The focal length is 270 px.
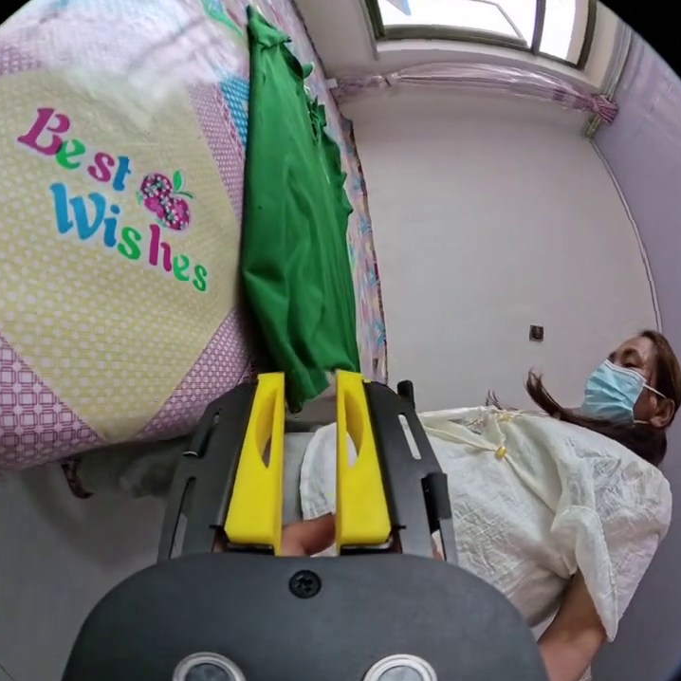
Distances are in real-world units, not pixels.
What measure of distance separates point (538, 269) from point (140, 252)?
215.7 centimetres

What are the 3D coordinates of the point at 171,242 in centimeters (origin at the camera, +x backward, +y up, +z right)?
(-14.2, 6.5, -10.3)

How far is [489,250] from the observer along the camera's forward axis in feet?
5.439

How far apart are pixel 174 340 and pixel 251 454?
0.333 feet

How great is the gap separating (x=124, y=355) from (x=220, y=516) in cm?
9.5

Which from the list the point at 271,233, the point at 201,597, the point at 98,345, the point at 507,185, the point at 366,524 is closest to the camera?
the point at 201,597

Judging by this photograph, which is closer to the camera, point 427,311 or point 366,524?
point 366,524

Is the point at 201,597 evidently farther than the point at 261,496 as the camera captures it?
No

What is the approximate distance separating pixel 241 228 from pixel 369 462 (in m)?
0.230

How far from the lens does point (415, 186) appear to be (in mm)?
1779

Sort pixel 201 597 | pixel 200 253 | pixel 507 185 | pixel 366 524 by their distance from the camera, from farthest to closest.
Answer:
pixel 507 185 > pixel 200 253 > pixel 366 524 > pixel 201 597

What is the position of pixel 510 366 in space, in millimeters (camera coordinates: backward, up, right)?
(-1593, -139, 1139)

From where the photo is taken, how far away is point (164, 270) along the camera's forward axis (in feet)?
0.445

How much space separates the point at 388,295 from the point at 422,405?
750mm

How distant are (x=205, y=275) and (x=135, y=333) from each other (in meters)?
0.076

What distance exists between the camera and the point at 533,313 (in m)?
1.585

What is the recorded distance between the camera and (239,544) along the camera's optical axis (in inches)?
2.07

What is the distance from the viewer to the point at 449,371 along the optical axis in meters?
1.656

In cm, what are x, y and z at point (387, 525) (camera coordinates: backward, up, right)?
(-5.9, -4.8, 1.3)

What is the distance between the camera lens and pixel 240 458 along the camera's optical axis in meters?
0.074

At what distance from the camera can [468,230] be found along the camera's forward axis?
1692mm

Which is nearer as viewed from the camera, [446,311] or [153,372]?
[153,372]

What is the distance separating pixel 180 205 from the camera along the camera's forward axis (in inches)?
5.90
